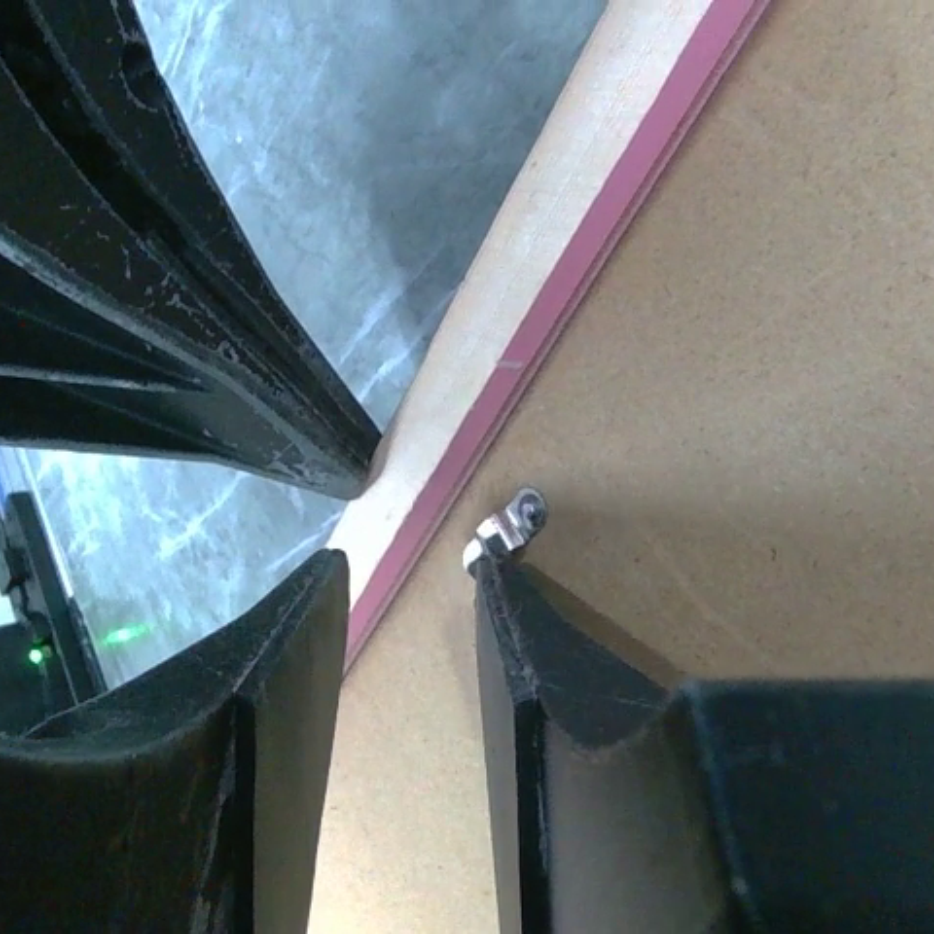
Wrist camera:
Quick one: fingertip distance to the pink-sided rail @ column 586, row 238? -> Around 63 millimetres.
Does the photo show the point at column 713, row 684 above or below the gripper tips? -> Below.
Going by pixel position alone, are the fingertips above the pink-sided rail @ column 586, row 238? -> No.
